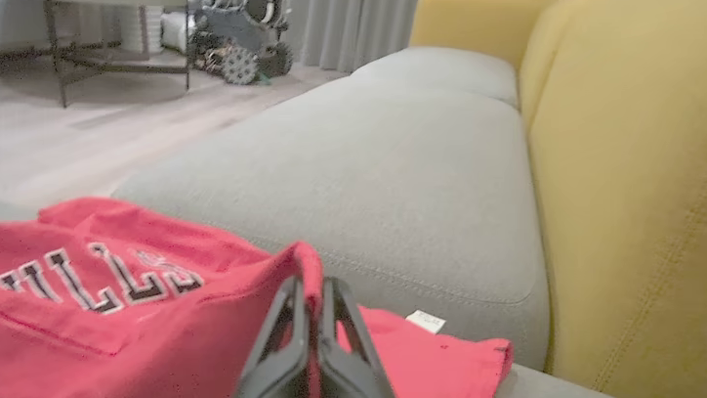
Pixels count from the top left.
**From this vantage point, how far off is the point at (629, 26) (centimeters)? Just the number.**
69.3

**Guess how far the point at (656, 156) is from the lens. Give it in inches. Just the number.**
16.6

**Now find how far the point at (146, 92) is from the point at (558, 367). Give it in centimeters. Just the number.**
233.8

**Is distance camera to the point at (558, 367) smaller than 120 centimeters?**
Yes.

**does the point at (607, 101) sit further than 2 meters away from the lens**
No.

